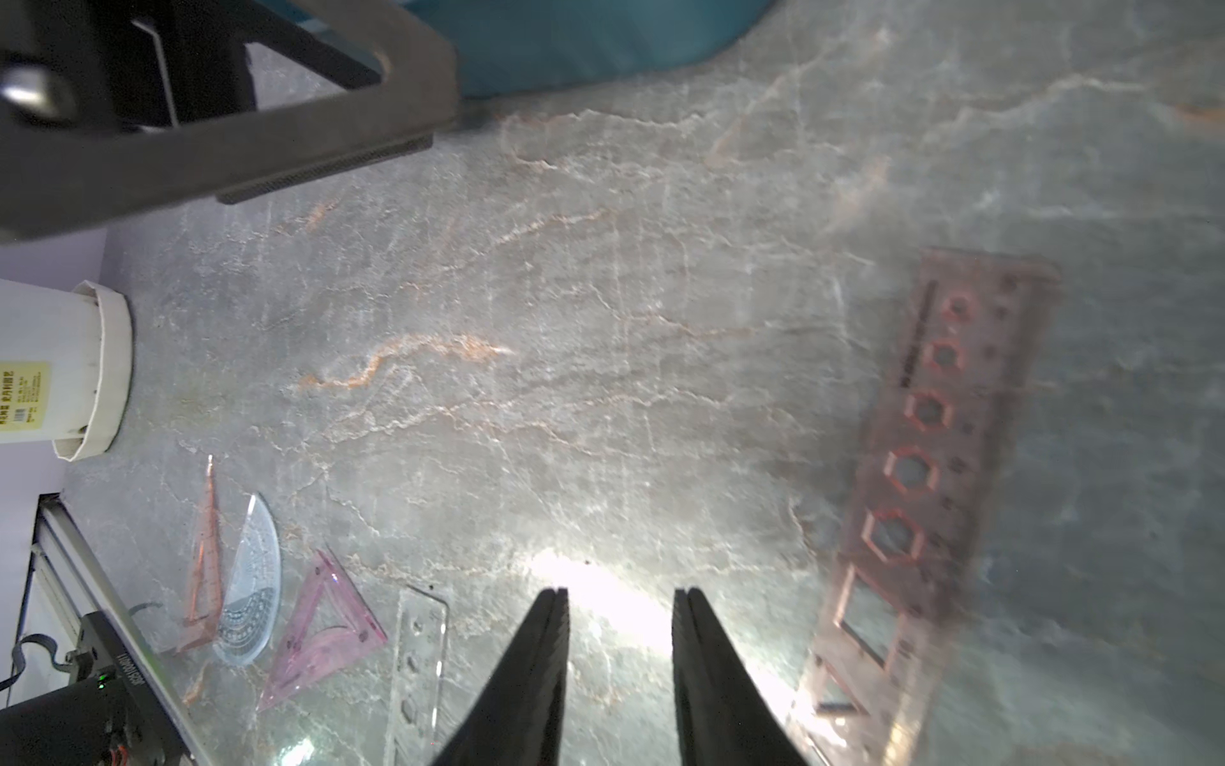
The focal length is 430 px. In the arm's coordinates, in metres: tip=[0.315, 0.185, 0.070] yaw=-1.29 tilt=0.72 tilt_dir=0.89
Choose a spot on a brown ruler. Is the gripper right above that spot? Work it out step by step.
Brown ruler: at (984, 301)
Where the gripper would land: (699, 544)
Error right in the picture ~ 0.084 m
Error up in the picture ~ 0.072 m
Picture right, in the arm's axes = (cos(yaw), sin(yaw)) = (cos(-1.29), sin(-1.29)) = (0.277, -0.961)
Picture up, in the arm's axes = (-sin(yaw), cos(yaw)) = (0.961, 0.277)
Move = error right * picture right + error up * picture up = 0.084 * (0.277, -0.961) + 0.072 * (0.961, 0.277) = (0.092, -0.061) m
Target = tip + move = (0.315, 0.185) + (0.092, -0.061) = (0.407, 0.124) m
Distance to move = sqrt(0.092**2 + (-0.061)**2) = 0.110 m
Lined up (within 0.02 m)? 0.110 >= 0.02, so no
